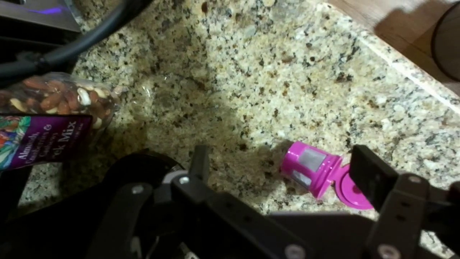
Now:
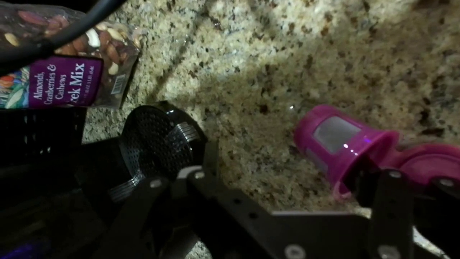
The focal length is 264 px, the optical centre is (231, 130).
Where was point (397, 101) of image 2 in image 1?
[332, 134]
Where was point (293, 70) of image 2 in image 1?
[264, 118]
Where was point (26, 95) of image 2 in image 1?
[10, 156]
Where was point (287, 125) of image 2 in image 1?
[262, 157]
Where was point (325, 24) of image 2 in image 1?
[284, 89]
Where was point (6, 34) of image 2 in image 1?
[12, 99]
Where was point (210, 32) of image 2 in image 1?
[194, 92]
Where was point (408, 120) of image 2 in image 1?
[339, 145]
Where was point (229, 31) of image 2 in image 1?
[211, 91]
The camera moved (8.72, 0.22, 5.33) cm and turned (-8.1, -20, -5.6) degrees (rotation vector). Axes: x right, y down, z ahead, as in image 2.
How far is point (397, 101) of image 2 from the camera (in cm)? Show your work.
Match in image 1: (332, 134)
Lens distortion: small
Without the rotation = (332, 134) rotated by (8.1, 20, 5.6) degrees = (462, 110)
Disparity in x = 462 − 397 = 65 px
Pixels from centre = 462 − 231 = 231 px
Depth = (focal length × move right − pixels from centre × move ahead) ÷ disparity = (264 × 8.72 − 231 × 5.33) ÷ 65 = (2302.08 − 1231.23) ÷ 65 = 1070.85 ÷ 65 = 16.5 cm
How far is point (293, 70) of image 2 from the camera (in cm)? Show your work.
Match in image 1: (264, 118)
Lens distortion: small
Without the rotation = (264, 118) rotated by (8.1, 20, 5.6) degrees = (371, 85)
Disparity in x = 371 − 293 = 78 px
Pixels from centre = 371 − 231 = 140 px
Depth = (focal length × move right − pixels from centre × move ahead) ÷ disparity = (264 × 8.72 − 140 × 5.33) ÷ 78 = (2302.08 − 746.2) ÷ 78 = 1555.88 ÷ 78 = 19.9 cm
